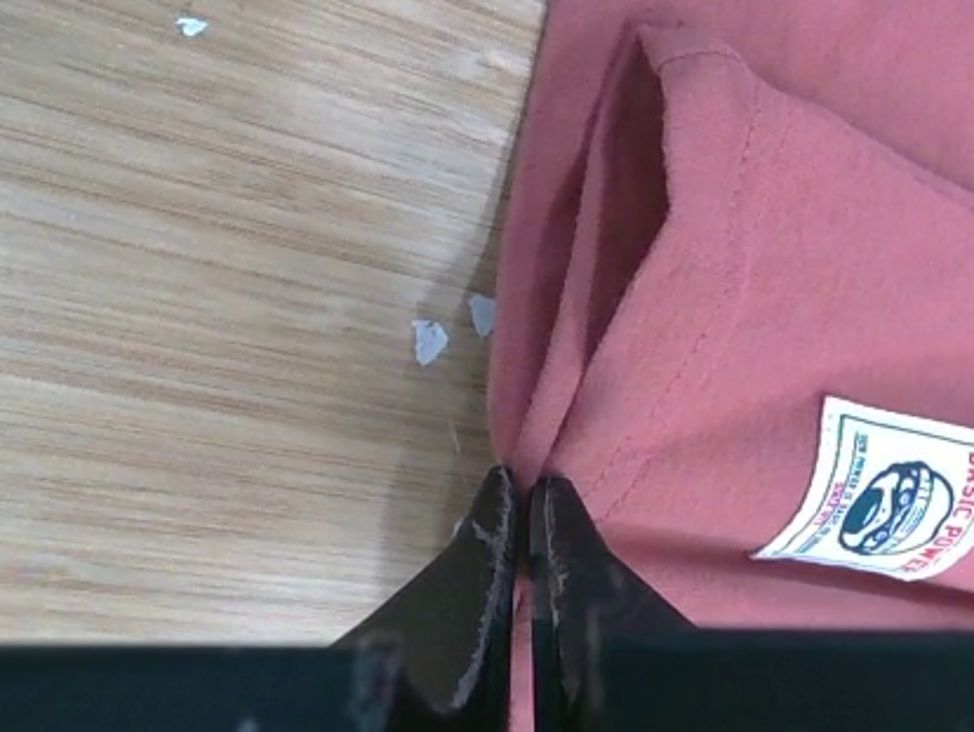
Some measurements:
> how much further forward from the jaw tips to the red cloth located at (916, 102)
A rough figure will do.
0.07 m
> how far to the white printed label located at (902, 497) from the fingertips
A rough figure will do.
0.07 m
> what sideways move puts the gripper in line with the red cloth located at (916, 102)? A rough figure will do.
right by 0.07 m
